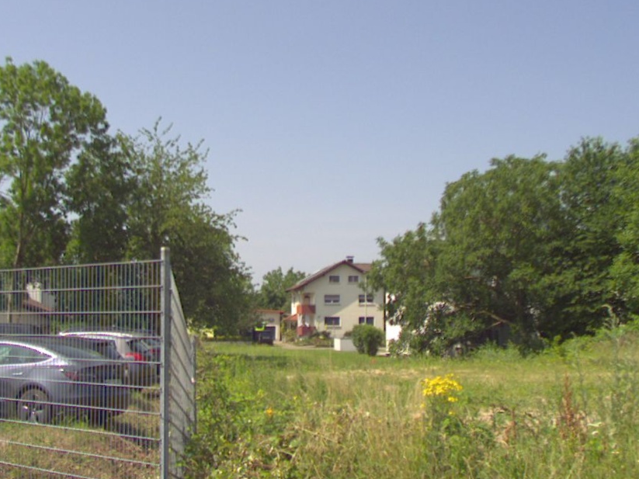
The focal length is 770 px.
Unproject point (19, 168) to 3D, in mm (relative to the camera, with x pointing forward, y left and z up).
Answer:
(40576, 16213, 3835)

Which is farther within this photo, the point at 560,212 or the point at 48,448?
the point at 560,212

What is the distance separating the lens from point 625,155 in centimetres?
4583

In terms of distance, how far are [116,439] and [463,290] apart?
4119 cm

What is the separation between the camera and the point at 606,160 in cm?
4646

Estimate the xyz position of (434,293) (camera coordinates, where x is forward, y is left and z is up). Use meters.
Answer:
(46.58, -6.56, -3.15)

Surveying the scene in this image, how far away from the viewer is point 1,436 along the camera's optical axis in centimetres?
1049

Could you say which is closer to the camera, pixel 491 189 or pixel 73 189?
pixel 73 189

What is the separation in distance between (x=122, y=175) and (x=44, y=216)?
5.67 meters

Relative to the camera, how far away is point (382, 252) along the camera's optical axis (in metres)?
52.2

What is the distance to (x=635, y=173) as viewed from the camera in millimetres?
42413

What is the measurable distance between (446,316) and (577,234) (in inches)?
340

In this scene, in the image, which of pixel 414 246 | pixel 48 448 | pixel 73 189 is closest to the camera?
pixel 48 448

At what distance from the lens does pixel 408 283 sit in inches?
1817

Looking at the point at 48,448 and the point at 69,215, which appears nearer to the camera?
the point at 48,448

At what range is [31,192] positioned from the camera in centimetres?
4459

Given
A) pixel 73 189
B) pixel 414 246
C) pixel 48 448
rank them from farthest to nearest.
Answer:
pixel 414 246 > pixel 73 189 > pixel 48 448

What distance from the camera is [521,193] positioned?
48007mm

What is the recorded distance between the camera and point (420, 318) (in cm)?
4734

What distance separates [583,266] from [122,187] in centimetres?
2598

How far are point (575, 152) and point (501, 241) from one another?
677 centimetres

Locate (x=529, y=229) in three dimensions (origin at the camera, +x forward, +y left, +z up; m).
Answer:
(44.36, -11.16, 0.42)

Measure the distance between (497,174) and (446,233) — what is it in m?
6.52
